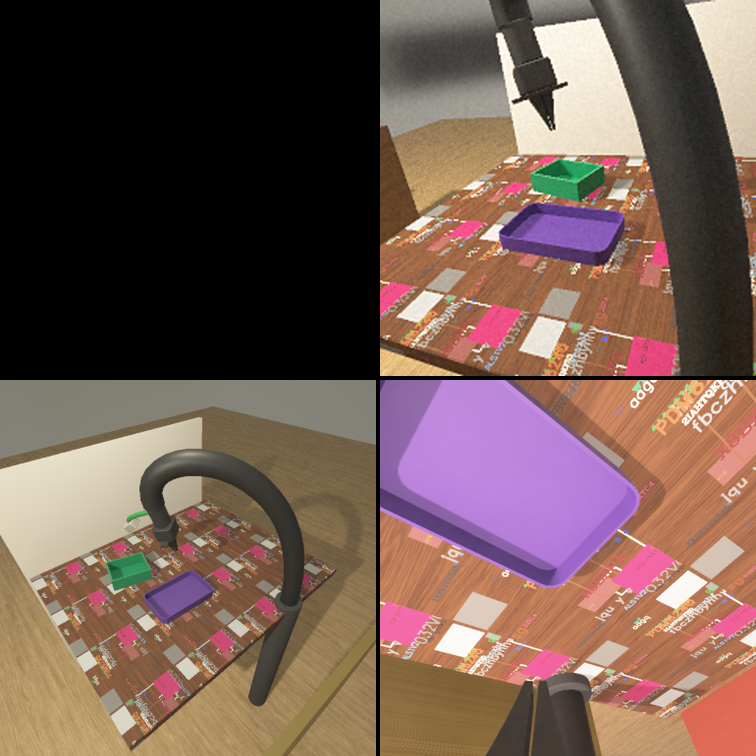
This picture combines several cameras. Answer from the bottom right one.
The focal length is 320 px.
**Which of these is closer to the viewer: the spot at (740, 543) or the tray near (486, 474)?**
the tray near (486, 474)

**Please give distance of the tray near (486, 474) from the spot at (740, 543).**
30.5 centimetres

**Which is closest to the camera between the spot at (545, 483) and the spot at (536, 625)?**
the spot at (545, 483)

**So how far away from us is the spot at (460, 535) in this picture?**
30.1 centimetres

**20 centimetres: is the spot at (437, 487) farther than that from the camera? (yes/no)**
yes

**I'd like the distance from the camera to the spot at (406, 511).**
27.2 centimetres

